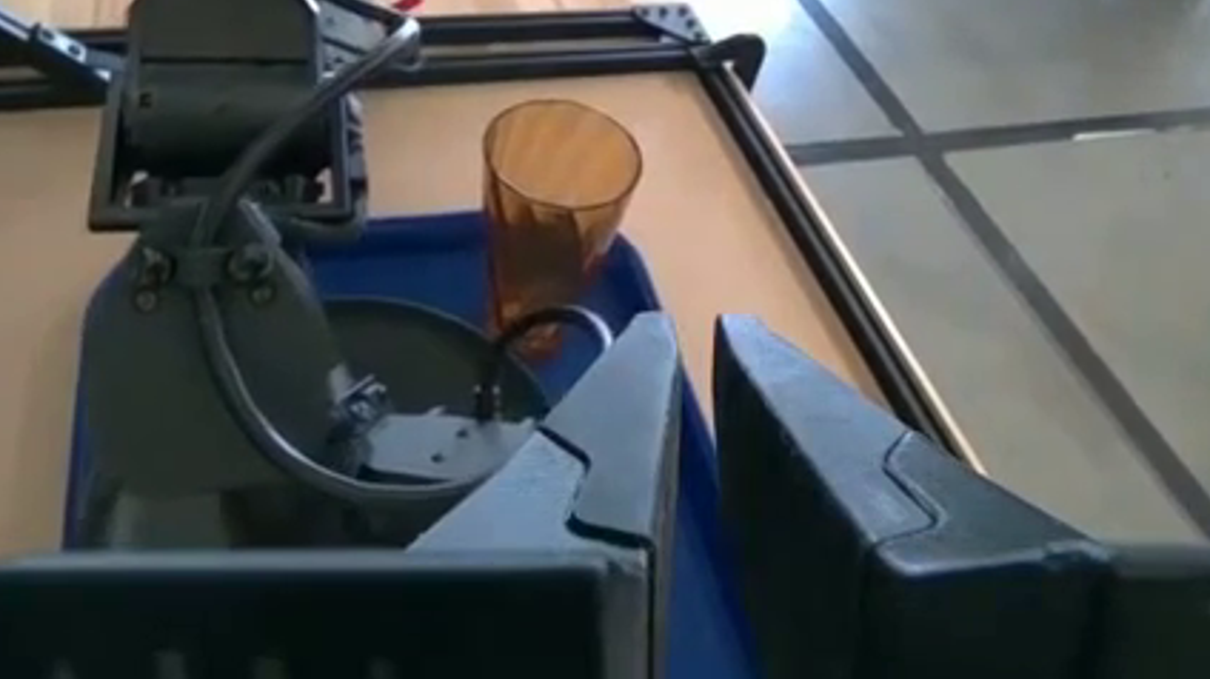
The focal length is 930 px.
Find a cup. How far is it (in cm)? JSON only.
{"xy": [563, 158], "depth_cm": 57.0}
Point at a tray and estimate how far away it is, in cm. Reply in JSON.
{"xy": [412, 258], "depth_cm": 67.6}
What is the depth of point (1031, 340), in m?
2.084
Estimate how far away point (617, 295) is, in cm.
67.7
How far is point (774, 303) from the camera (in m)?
0.725
